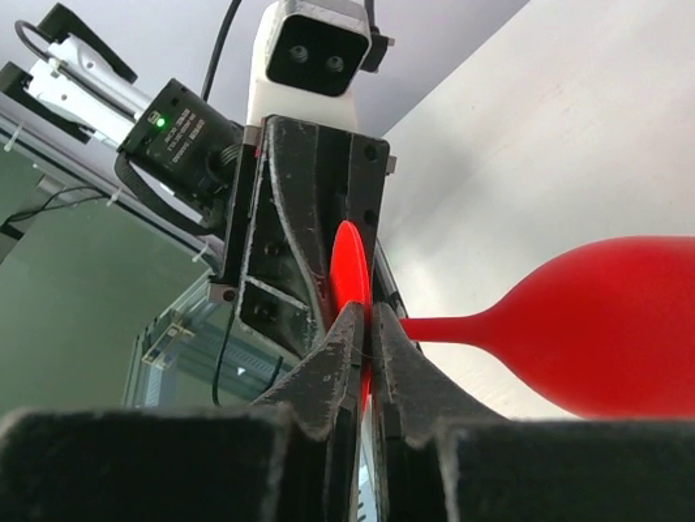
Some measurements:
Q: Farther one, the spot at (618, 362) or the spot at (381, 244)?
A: The spot at (381, 244)
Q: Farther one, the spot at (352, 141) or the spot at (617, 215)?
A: The spot at (617, 215)
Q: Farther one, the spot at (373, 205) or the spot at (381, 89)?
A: The spot at (381, 89)
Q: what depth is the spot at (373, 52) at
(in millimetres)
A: 252 mm
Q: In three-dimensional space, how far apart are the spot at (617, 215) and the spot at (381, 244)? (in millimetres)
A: 289 mm
